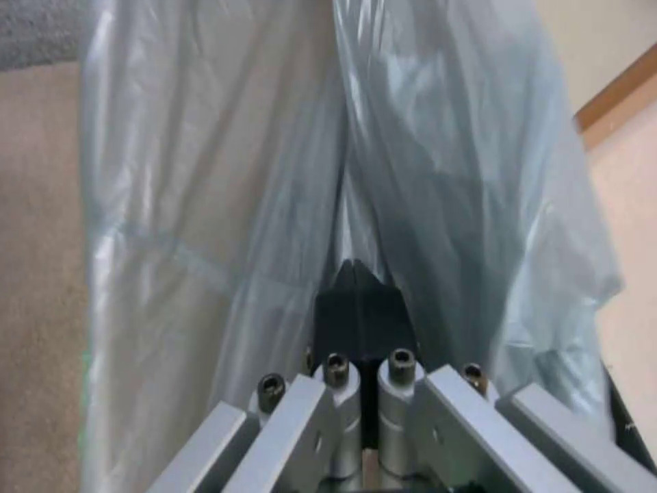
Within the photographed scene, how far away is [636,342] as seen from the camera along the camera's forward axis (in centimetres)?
57.8

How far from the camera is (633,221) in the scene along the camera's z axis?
1.765ft

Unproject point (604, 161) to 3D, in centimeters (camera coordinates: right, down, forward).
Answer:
(45.7, -10.8, 54.9)

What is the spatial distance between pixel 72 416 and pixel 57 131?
28.4cm

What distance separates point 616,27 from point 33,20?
0.704 m

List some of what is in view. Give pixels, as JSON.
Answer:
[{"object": "garbage bag", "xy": [225, 171]}]

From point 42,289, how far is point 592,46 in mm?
580

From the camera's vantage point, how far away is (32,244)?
40.0 centimetres

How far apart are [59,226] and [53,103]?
0.142 metres

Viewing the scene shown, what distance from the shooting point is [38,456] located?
346 mm

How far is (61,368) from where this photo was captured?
37.5 cm

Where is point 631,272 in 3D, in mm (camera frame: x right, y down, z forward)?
(509, 30, 557)

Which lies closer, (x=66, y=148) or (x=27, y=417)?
(x=27, y=417)

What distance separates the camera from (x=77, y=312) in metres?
0.396

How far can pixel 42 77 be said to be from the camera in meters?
0.463

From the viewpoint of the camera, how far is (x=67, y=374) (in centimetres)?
37.5
